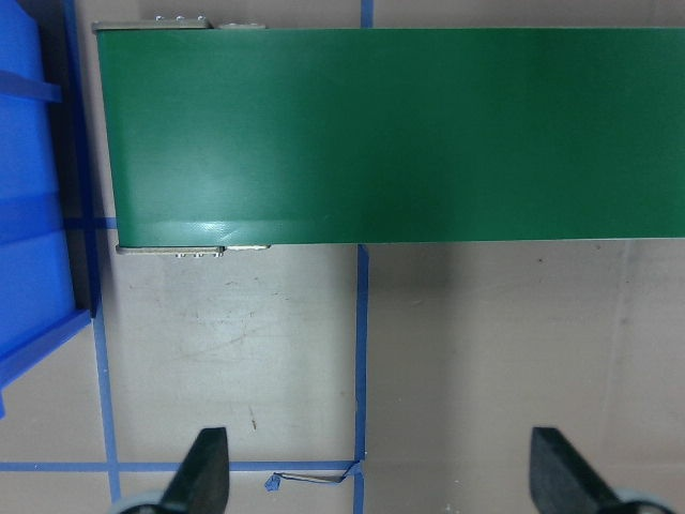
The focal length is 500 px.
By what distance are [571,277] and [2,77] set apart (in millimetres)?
473

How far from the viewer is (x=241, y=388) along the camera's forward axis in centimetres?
46.6

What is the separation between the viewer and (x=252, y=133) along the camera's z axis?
13.87 inches

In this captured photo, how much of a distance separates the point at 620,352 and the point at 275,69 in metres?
0.40

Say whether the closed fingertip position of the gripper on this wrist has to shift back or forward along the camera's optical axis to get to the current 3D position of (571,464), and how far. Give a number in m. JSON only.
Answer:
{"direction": "back", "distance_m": 0.039}

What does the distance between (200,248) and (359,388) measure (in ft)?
0.67

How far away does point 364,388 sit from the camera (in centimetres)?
46.8

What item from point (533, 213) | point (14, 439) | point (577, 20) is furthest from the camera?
point (14, 439)

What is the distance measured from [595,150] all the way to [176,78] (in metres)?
0.30

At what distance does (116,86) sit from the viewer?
0.34 m

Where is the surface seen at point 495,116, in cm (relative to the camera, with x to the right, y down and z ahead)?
(10.7, -10.2, 35.4)

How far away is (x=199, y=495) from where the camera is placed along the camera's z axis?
11.6 centimetres

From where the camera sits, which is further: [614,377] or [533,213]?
[614,377]

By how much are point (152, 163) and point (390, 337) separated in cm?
25.1

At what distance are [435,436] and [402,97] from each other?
0.32 m

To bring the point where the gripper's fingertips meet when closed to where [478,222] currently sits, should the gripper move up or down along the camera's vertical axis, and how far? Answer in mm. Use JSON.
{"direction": "up", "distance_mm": 85}

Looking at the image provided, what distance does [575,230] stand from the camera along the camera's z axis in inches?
14.61

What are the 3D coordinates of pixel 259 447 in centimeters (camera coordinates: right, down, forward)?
(-8.3, 18.1, 47.8)

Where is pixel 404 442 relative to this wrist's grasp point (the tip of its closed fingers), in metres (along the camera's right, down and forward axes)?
(0.044, 0.121, 0.321)

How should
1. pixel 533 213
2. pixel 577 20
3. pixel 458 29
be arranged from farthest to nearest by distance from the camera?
1. pixel 577 20
2. pixel 533 213
3. pixel 458 29

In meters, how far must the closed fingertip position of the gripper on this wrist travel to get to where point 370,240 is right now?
0.22

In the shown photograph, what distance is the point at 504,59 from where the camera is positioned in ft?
1.14

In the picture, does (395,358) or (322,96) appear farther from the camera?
(395,358)

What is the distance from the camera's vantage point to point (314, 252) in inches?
17.35

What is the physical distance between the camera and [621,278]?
45.3 centimetres

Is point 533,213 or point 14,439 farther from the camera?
point 14,439

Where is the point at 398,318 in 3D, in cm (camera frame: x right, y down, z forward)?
(4.9, 5.5, 45.5)
